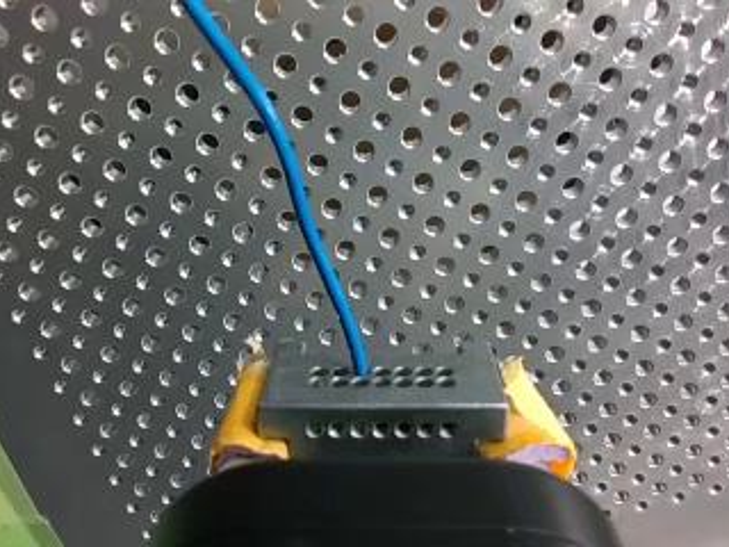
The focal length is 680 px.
Input: Is it the case that the spot at pixel [518, 409] is closer to the camera than the spot at pixel [582, 140]?
Output: yes
Input: Is it the case that the spot at pixel [333, 199] is closer to the camera than the grey connector located at [386, 399]?
Output: no
Input: Estimate depth: the spot at pixel [600, 176].
Output: 28.9 centimetres
